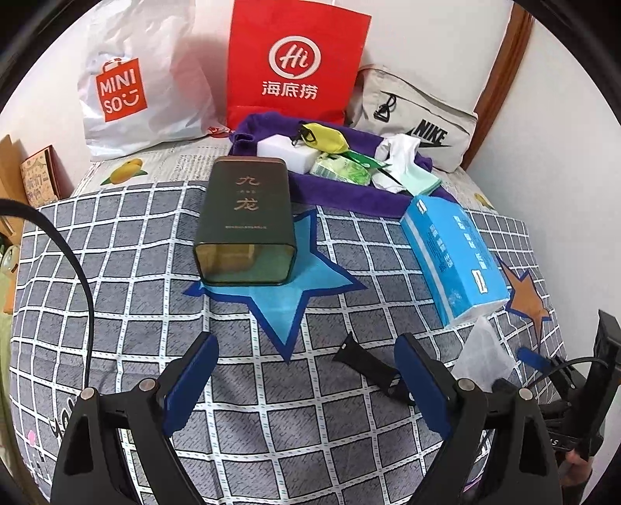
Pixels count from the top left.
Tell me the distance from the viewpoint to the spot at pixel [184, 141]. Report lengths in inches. Roughly 13.3 inches
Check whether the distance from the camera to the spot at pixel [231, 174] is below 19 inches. Yes
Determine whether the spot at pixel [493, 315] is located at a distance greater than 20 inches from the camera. No
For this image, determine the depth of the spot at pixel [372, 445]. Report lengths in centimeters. Roughly 15.2 centimeters
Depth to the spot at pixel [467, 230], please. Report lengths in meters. Roughly 0.240 meters
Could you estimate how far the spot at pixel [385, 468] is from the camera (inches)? Roughly 5.5 inches
